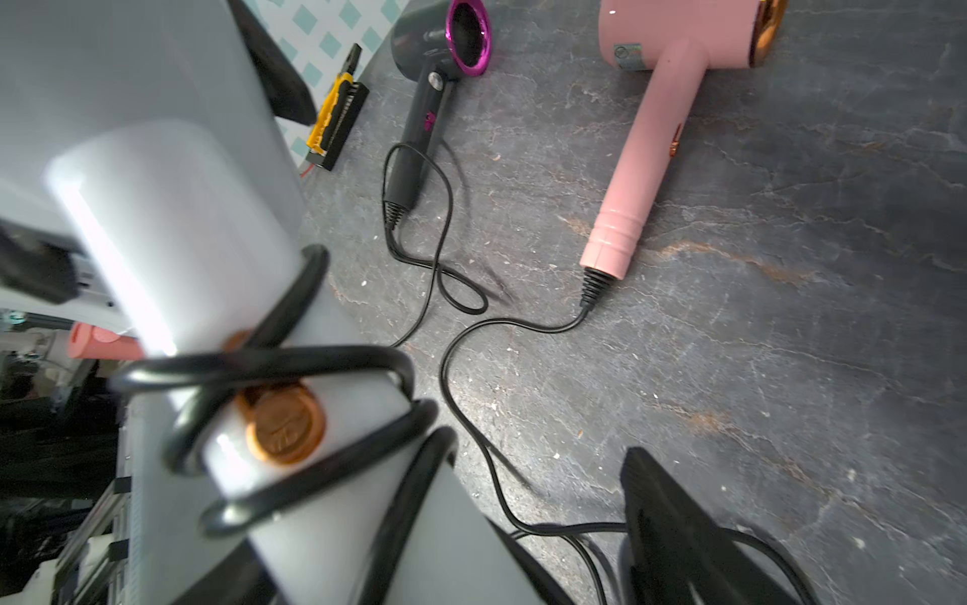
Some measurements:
Question: offset fingertips→the black-magenta dryer near (x=434, y=68), gripper frame, all three axes
Use m.
Answer: 0.053 m to the left, 0.130 m up and 0.405 m forward in the hand's frame.

Question: tcp to the pink dryer near (x=680, y=47) along the approach axis, how far
Use m.
Answer: Approximately 0.227 m.

Question: In this wrist-cam shot, is the pink dryer near (x=680, y=47) on the left or the right side of the fingers?
Answer: Right, I think.

